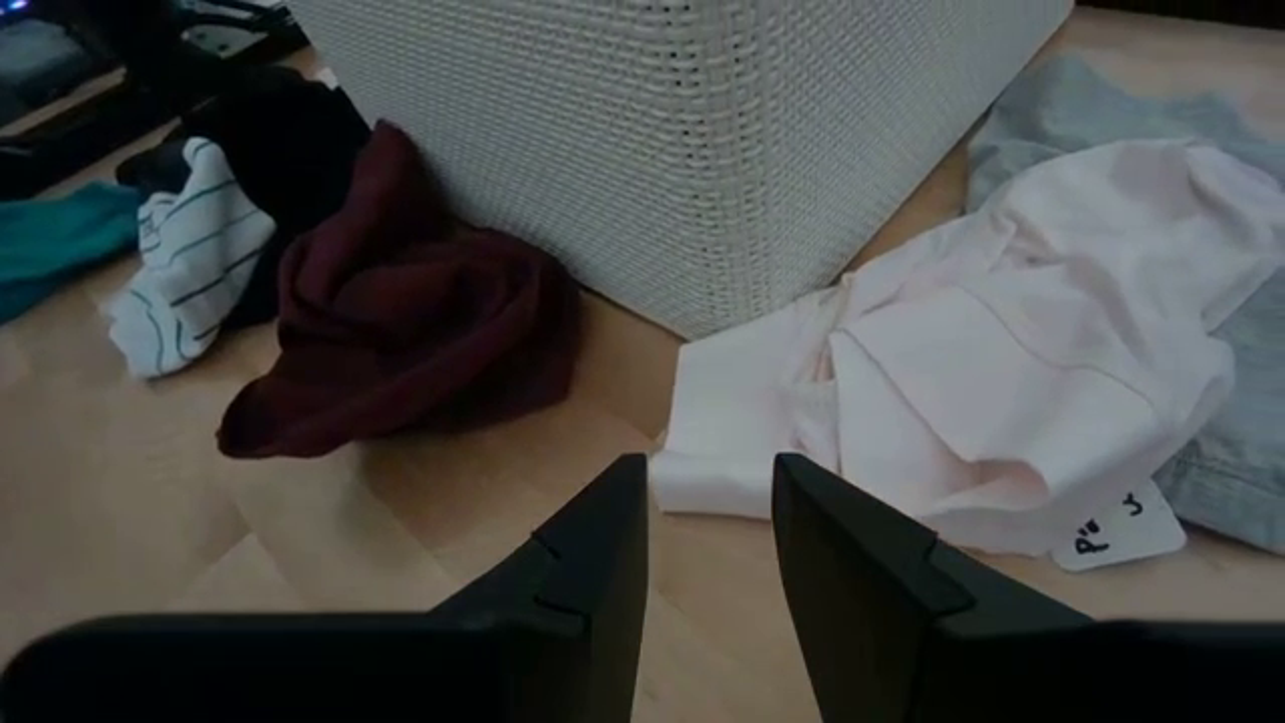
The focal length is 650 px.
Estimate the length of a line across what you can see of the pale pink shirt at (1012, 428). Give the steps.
True size ≈ 12.9 cm
Edges: (916, 240), (1076, 552)
Size in pixels = √((1076 − 916)² + (552 − 240)²) = 351 px
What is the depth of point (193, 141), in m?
0.341
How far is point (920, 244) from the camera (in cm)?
26.6
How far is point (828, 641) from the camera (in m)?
0.080
